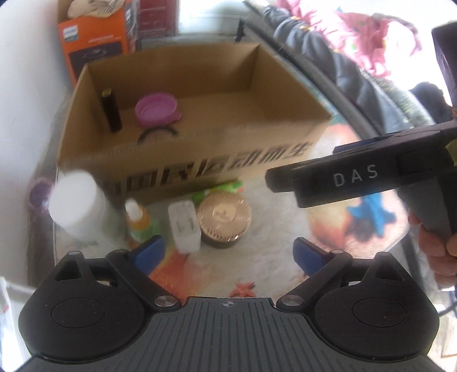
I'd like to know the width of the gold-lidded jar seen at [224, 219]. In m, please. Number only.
0.055
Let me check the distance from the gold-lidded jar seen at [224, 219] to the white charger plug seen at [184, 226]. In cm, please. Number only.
4.1
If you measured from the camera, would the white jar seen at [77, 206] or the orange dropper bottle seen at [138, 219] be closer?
white jar
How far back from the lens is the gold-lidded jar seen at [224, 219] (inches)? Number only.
8.4
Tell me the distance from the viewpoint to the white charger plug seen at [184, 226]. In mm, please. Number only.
198
